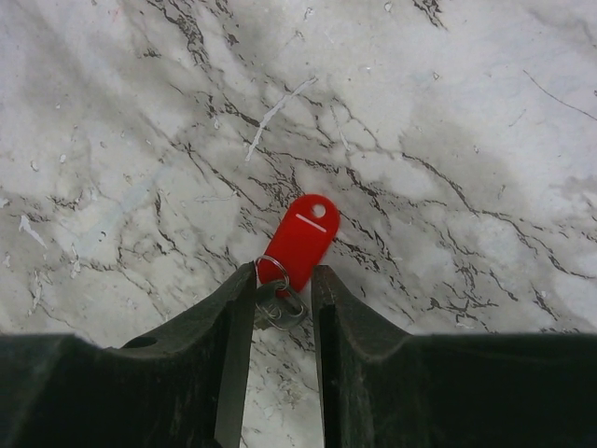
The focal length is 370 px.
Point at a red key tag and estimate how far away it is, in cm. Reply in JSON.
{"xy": [310, 224], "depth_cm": 15.2}
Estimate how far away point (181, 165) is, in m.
0.16
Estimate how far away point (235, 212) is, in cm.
16.1
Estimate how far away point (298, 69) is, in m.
0.14
